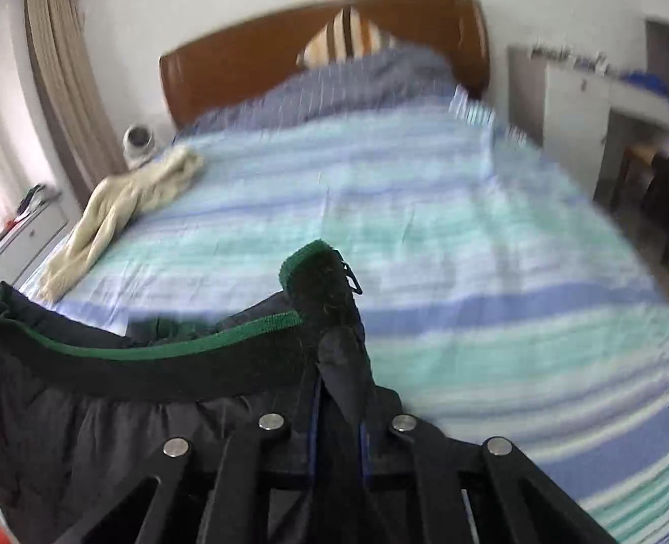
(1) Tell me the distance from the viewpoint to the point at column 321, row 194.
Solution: 63.0 centimeters.
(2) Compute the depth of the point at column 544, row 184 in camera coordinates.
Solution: 56.1 centimeters.
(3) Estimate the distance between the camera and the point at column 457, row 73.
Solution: 124.8 centimeters.
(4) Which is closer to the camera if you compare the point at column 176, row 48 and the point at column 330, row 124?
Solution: The point at column 330, row 124.
